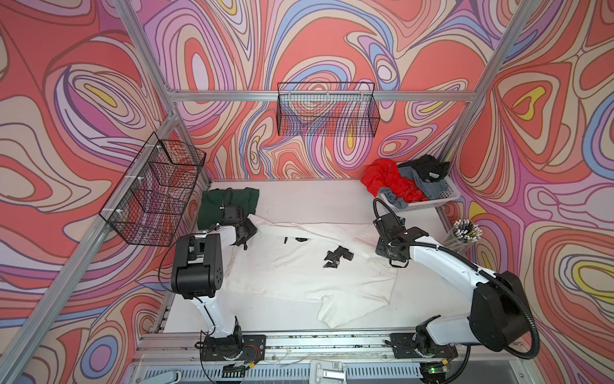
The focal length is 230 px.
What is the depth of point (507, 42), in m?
0.79
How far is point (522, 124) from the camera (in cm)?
74.4
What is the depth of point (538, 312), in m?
0.69
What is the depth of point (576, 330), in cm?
58.9
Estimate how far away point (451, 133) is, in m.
1.07
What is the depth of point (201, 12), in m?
0.75
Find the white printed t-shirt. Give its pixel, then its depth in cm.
(330, 266), 92.7 cm
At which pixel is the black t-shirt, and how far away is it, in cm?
(428, 165), 114.1 cm
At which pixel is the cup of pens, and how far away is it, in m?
(464, 233), 0.819 m
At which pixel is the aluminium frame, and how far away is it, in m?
(58, 292), 0.494 m
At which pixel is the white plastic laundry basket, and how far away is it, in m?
(450, 191), 1.092 m
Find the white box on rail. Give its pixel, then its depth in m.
(320, 372), 0.683 m
